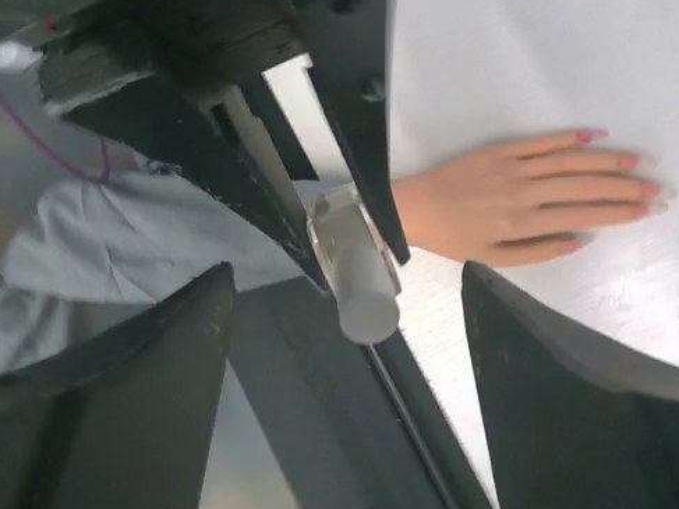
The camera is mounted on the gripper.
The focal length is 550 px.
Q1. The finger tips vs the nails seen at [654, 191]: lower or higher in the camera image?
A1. Lower

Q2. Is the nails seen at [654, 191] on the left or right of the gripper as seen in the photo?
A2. Right

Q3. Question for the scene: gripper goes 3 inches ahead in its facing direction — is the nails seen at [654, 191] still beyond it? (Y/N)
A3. Y

